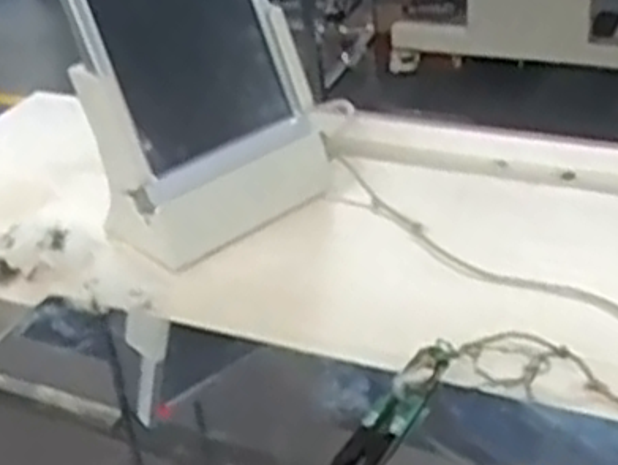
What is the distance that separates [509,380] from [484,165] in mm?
270

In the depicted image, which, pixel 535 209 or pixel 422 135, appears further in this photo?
pixel 422 135

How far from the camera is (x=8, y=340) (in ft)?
2.091

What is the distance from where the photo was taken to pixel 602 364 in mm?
593

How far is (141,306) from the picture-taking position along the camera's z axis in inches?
26.59

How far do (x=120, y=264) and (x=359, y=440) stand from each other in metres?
0.263

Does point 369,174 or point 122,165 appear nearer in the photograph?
point 122,165

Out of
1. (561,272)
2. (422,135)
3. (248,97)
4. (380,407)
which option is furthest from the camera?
(422,135)

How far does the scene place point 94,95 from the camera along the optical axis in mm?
689

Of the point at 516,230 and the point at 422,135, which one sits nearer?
the point at 516,230

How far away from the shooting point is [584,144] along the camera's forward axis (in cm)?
78.5

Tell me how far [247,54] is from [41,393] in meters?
0.286

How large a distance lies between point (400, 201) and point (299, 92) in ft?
0.363

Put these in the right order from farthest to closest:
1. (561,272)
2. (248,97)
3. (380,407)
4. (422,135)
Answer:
(422,135), (248,97), (561,272), (380,407)

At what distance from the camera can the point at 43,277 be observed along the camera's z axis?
714 millimetres

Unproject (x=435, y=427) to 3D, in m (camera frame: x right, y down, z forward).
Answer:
(0.065, 0.101, 0.537)

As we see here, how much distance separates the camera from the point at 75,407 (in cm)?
57.8

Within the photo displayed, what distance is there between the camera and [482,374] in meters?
0.586

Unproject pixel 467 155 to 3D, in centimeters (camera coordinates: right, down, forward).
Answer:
(12.5, -6.1, 81.7)

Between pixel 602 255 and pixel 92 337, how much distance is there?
33.3 centimetres

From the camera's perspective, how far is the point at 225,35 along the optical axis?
2.407ft

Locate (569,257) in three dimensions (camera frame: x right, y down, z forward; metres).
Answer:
(0.172, 0.016, 0.679)

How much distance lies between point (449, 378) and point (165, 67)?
28.9 centimetres
